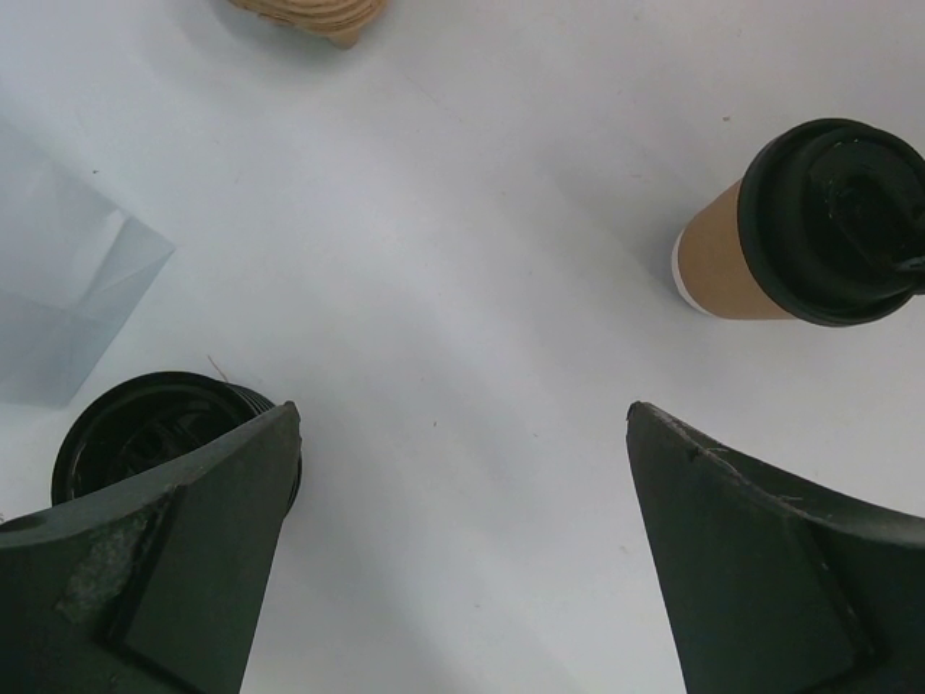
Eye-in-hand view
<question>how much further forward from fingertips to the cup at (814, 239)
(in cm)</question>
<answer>9.8</answer>
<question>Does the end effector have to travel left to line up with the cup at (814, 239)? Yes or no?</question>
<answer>no</answer>
